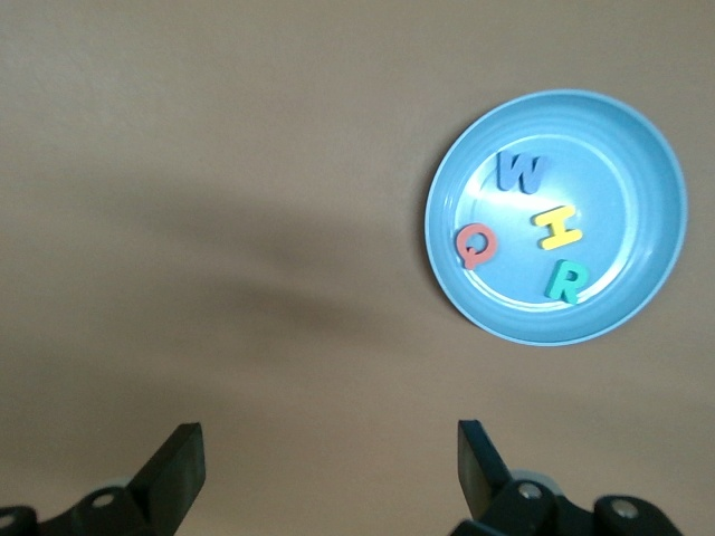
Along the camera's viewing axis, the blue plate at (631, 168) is 34 centimeters out.
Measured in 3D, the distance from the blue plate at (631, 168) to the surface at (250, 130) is 31 centimeters.
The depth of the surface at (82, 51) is 35 centimeters.
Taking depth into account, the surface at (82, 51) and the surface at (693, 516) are 67 centimeters apart.
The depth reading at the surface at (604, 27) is 33 centimeters.
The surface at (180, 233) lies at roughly 37 centimeters from the camera.
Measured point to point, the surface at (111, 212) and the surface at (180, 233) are 6 centimeters apart.
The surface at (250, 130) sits 36 centimeters from the camera.
